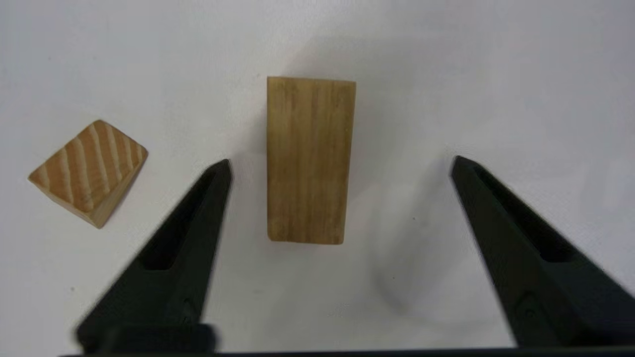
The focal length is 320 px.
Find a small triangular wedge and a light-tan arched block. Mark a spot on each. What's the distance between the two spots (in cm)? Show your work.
Small triangular wedge: at (90, 170), depth: about 12.7 cm
Light-tan arched block: at (310, 158), depth: about 11.2 cm
Difference in the image plane: about 8.9 cm
Depth difference = 12.7 - 11.2 = 1.5 cm
Straight-line distance = sqrt(difference in the image plane^2 + depth difference^2) = sqrt(8.9^2 + 1.5^2) = 9.0 cm
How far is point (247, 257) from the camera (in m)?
0.16
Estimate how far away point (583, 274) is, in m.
0.07
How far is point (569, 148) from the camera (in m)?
0.14
